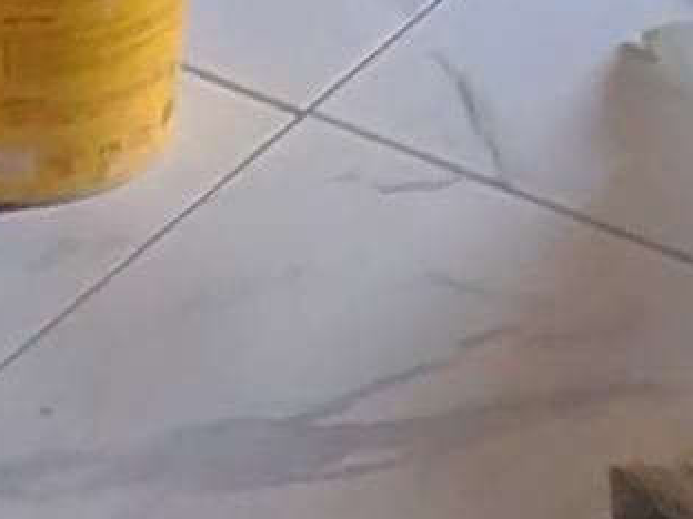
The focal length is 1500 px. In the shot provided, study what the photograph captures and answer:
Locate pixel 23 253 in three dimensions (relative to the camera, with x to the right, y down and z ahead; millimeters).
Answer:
(-149, -3, 692)

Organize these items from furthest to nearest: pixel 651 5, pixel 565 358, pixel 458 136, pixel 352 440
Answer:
pixel 651 5 > pixel 458 136 > pixel 565 358 > pixel 352 440

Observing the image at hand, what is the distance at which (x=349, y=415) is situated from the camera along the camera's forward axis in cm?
65.2

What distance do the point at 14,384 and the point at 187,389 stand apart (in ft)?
0.242

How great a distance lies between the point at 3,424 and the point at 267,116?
28.2 centimetres

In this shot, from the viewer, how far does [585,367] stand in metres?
0.728

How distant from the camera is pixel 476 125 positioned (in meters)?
0.830

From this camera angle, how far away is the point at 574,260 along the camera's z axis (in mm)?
778

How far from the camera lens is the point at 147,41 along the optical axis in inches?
27.92

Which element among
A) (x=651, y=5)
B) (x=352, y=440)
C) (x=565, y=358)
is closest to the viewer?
(x=352, y=440)

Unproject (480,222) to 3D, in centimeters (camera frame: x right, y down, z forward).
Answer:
(7.0, -1.9, 78.2)

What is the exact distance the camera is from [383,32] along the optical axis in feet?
2.912

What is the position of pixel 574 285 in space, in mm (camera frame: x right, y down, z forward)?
(116, 13, 767)

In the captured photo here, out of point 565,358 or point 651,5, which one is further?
point 651,5

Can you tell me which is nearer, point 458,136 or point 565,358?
point 565,358

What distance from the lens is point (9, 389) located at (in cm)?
62.9

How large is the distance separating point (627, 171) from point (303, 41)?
215 millimetres

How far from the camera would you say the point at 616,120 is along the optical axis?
0.925 meters

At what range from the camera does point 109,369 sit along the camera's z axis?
25.79 inches

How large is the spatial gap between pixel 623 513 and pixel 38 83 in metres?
0.324

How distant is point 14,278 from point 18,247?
0.019m

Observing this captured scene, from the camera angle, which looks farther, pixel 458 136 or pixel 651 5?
pixel 651 5

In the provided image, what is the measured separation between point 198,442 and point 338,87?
29.4cm
